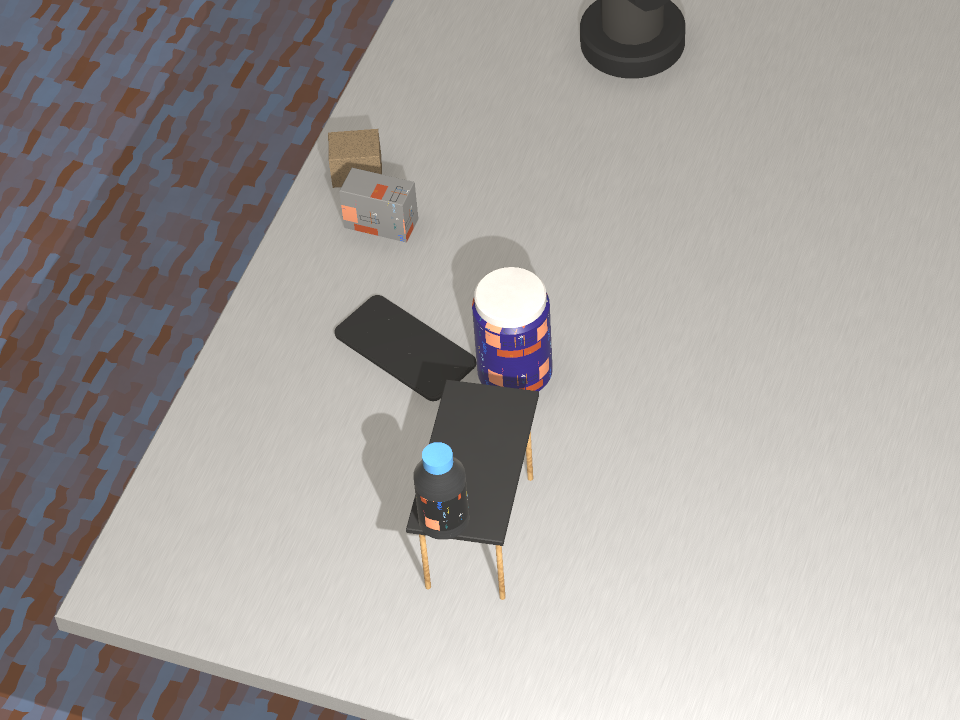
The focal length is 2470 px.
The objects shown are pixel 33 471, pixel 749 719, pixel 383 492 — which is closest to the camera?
pixel 749 719

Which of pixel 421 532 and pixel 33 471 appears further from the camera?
pixel 33 471

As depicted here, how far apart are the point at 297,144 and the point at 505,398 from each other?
1454 millimetres

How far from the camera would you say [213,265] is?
3799 mm

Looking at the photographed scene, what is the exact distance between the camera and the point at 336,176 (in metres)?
2.956

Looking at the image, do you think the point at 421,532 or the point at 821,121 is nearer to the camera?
the point at 421,532

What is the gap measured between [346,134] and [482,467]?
0.594 metres

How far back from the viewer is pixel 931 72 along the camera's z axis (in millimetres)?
3045

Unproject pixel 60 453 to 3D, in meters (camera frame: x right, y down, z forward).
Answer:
(-0.608, 0.136, 3.583)

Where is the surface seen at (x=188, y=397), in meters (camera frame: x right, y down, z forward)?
(-0.328, 0.042, 2.779)

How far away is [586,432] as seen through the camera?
2.720 meters

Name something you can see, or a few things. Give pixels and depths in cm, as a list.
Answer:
- box [379, 204]: 287.3 cm
- jar [512, 329]: 266.0 cm

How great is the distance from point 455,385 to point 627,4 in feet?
2.103

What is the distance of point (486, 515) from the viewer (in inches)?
98.22

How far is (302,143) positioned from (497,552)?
156.4cm

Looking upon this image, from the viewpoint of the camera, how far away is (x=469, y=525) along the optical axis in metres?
2.488

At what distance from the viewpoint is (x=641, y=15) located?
3.016 meters

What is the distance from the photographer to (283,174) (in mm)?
3914
